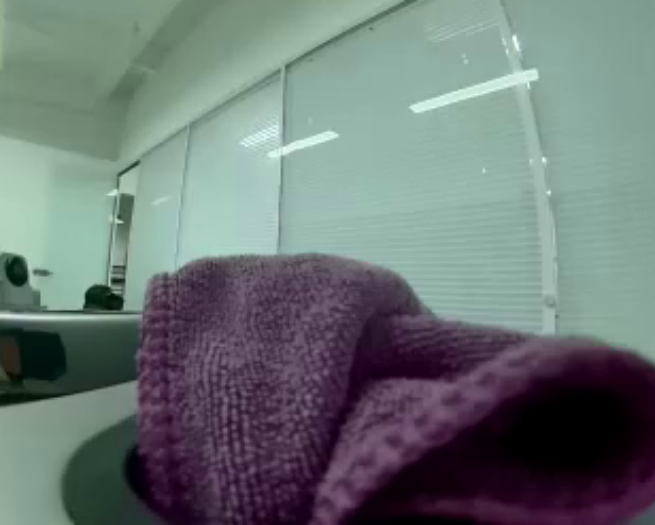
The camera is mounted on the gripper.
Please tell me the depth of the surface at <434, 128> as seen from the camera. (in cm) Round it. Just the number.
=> 108
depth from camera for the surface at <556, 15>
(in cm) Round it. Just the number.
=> 78
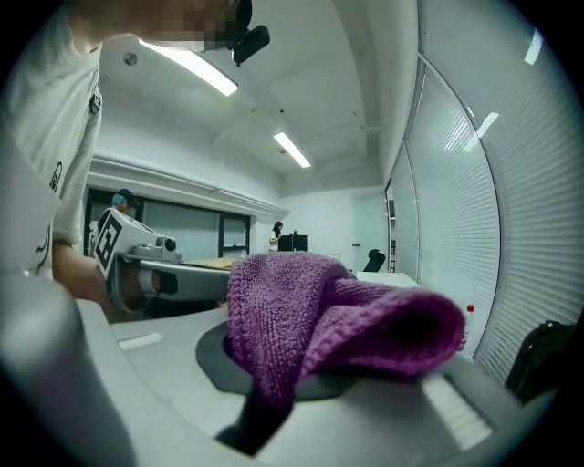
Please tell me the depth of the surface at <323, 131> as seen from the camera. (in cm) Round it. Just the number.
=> 255
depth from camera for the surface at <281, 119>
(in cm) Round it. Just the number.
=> 219
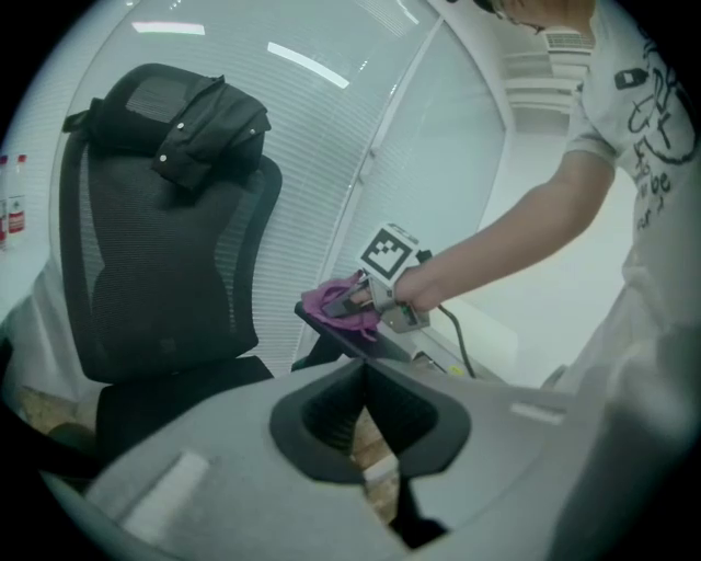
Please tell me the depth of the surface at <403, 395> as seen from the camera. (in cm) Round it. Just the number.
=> 7
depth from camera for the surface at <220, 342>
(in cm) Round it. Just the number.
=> 35
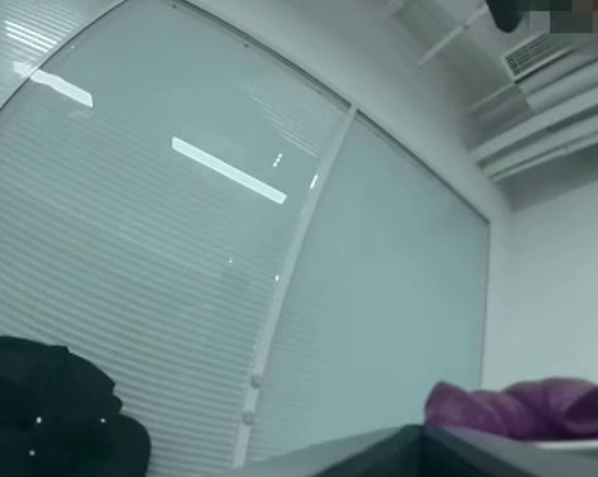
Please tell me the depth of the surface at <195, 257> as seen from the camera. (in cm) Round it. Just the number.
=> 87
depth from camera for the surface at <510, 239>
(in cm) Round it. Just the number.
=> 155
